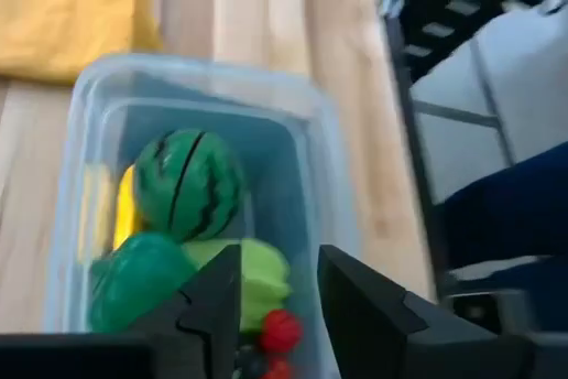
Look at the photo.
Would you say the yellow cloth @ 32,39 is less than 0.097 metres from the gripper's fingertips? No.
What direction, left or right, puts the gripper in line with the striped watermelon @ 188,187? left
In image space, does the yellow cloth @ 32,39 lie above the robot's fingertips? Yes.
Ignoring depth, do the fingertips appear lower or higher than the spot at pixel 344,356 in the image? Higher.
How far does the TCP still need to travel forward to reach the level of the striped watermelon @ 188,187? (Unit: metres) 0.069
